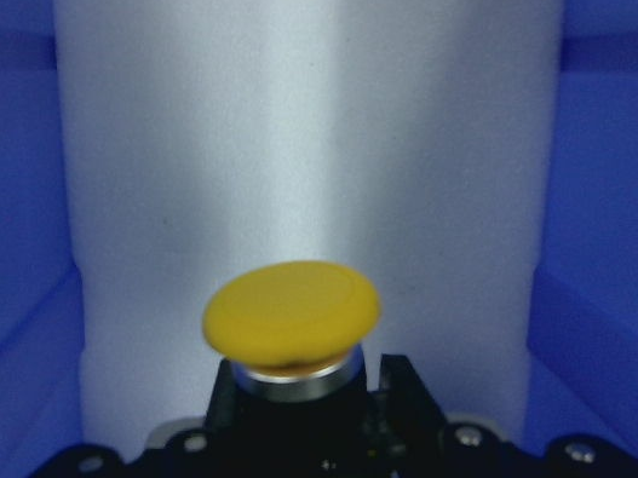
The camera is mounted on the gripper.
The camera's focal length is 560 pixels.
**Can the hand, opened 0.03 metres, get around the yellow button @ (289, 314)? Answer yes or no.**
No.

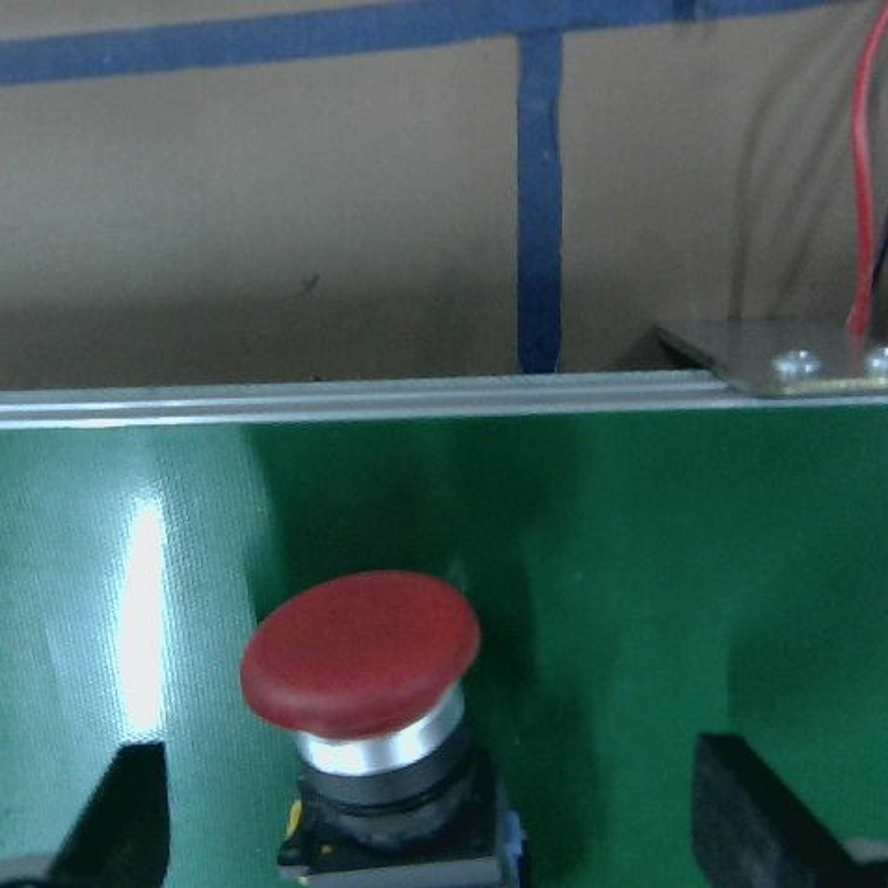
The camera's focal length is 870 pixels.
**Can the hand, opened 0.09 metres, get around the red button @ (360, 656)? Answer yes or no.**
Yes.

